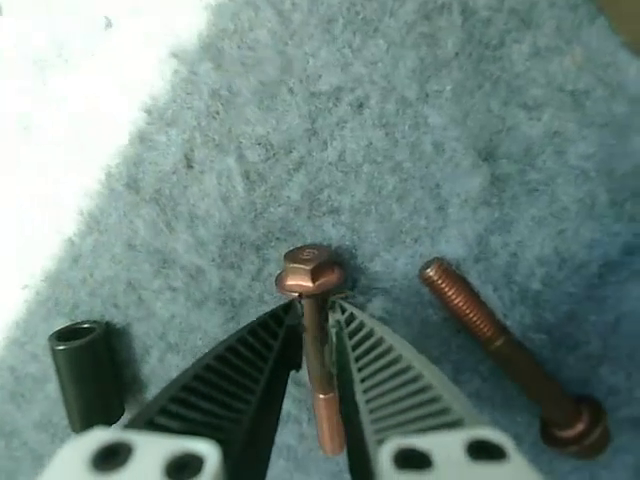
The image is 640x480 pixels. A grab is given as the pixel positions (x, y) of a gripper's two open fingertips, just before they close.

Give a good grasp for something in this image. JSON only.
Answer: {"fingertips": [[468, 384], [552, 316]]}

